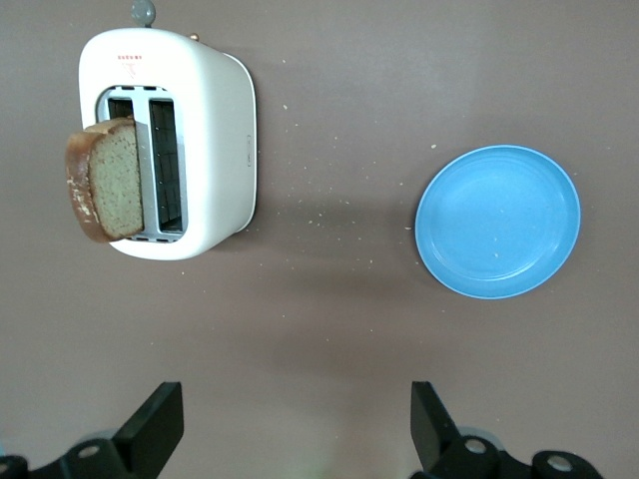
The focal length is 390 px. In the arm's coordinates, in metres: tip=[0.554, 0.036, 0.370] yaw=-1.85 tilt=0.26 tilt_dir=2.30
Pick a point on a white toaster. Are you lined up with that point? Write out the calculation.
White toaster: pixel (215, 151)
Where the gripper would land: (353, 205)
Error right in the picture ≈ -0.127 m
Error up in the picture ≈ 0.083 m
Picture right, in the arm's axes = (cos(yaw), sin(yaw)) = (cos(-1.85), sin(-1.85)) = (-0.276, -0.961)
Picture up, in the arm's axes = (-sin(yaw), cos(yaw)) = (0.961, -0.276)
Move = error right · picture right + error up · picture up = -0.127 · (-0.276, -0.961) + 0.083 · (0.961, -0.276) = (0.115, 0.099) m
New position = tip + move = (0.554, 0.036) + (0.115, 0.099) = (0.669, 0.135) m
Length of the move = √(0.115² + 0.099²) = 0.152 m
Lined up (within 0.02 m)? 0.152 ≥ 0.02, so no
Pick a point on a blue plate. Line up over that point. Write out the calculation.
Blue plate: pixel (498, 222)
Where the gripper would land: (353, 205)
Error right in the picture ≈ 0.187 m
Error up in the picture ≈ -0.019 m
Picture right, in the arm's axes = (cos(yaw), sin(yaw)) = (cos(-1.85), sin(-1.85)) = (-0.276, -0.961)
Picture up, in the arm's axes = (-sin(yaw), cos(yaw)) = (0.961, -0.276)
Move = error right · picture right + error up · picture up = 0.187 · (-0.276, -0.961) + (-0.019) · (0.961, -0.276) = (-0.070, -0.174) m
New position = tip + move = (0.554, 0.036) + (-0.070, -0.174) = (0.484, -0.138) m
Length of the move = √((-0.070)² + (-0.174)²) = 0.188 m
Lined up before moving (within 0.02 m)? 0.188 ≥ 0.02, so no
